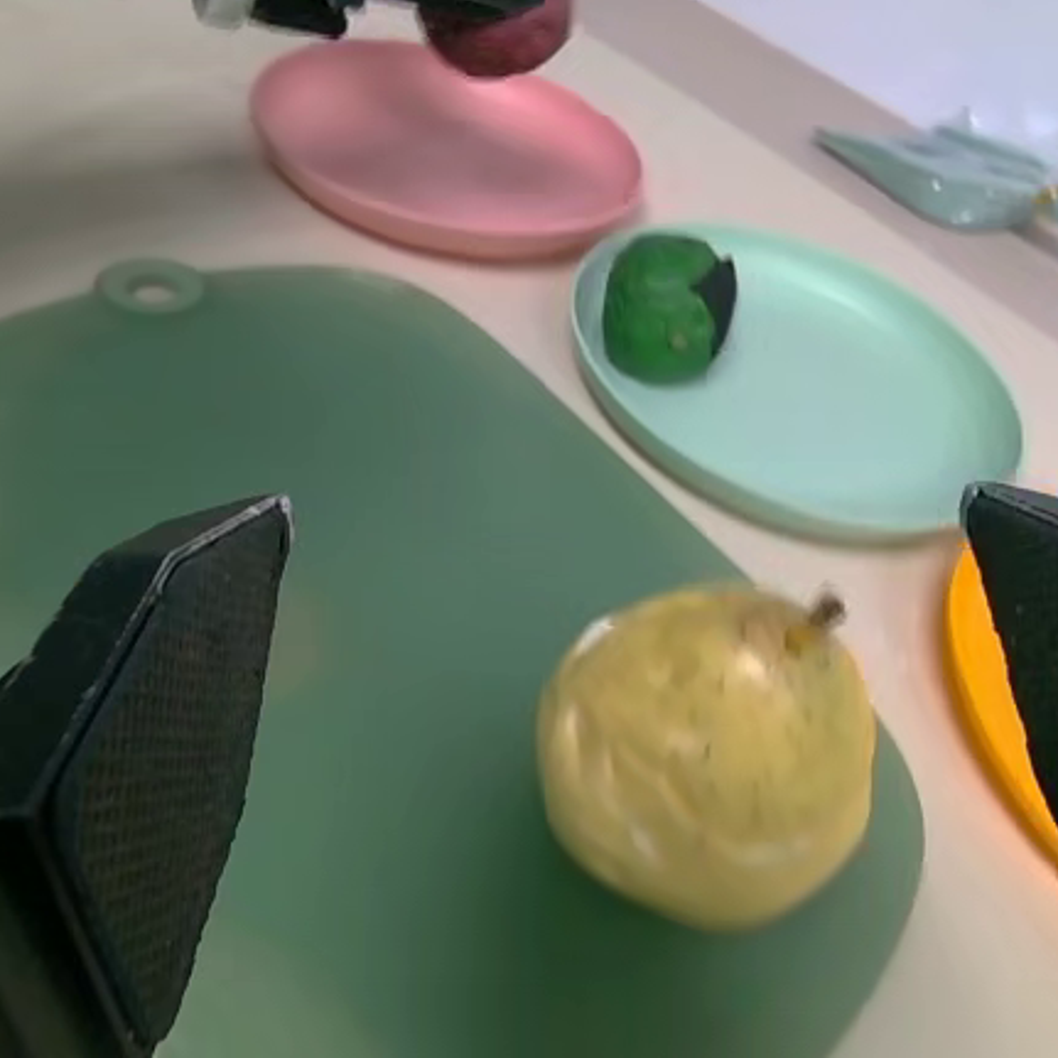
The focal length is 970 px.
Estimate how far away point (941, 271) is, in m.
0.531
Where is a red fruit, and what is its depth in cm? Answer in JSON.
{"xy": [499, 50], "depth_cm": 37.7}
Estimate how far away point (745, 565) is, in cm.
32.4
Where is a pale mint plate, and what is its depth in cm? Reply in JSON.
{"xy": [848, 413], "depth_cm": 39.8}
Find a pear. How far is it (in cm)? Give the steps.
Location: (705, 727)
Opposite edges: (706, 587), (706, 929)
Size in pixels = 929 - 587 = 342 px
Physical size: about 7.1 cm
Distance = focal length * physical size / size in pixels = 970 * 7.1 / 342 = 20.1 cm
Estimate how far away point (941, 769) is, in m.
0.278
